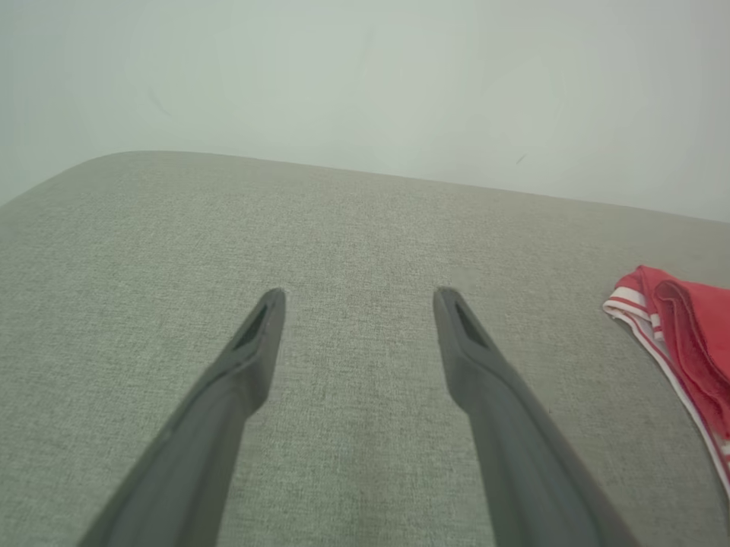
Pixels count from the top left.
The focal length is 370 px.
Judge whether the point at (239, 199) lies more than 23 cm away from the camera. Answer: yes
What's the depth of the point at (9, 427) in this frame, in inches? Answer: 6.2 in
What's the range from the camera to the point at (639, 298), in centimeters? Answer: 25.4 cm
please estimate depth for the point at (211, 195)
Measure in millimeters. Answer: 341 mm
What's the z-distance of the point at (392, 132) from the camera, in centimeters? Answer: 60.1 cm
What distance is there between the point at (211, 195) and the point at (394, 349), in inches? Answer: 9.3 in
